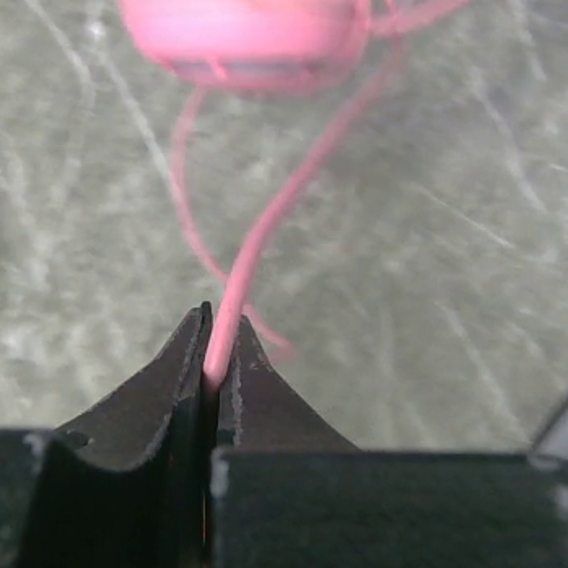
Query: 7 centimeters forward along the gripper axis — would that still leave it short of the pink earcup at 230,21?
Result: yes
